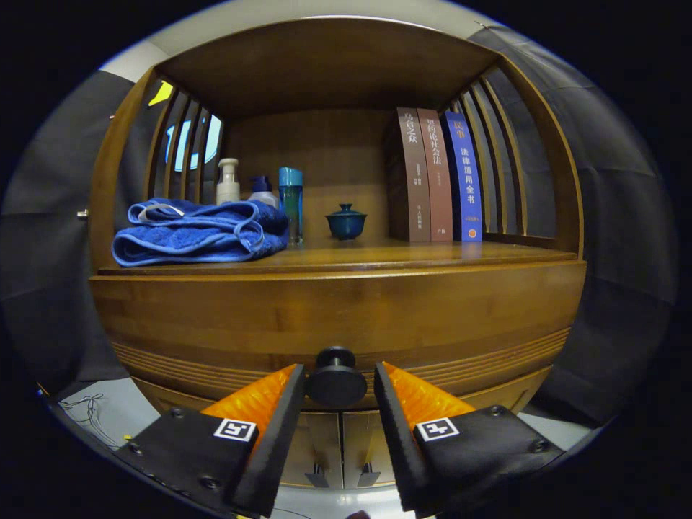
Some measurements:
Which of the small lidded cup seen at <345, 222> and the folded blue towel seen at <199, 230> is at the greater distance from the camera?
The small lidded cup.
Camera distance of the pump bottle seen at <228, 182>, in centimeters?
35.1 cm.
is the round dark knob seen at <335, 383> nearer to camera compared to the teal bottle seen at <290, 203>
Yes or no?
Yes.
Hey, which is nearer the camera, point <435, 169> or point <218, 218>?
Point <218, 218>.
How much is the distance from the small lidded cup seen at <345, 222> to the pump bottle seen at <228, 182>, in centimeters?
21.8 cm.
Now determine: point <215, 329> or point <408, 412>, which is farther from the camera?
Point <215, 329>.
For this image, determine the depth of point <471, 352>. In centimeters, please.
15.9 cm.
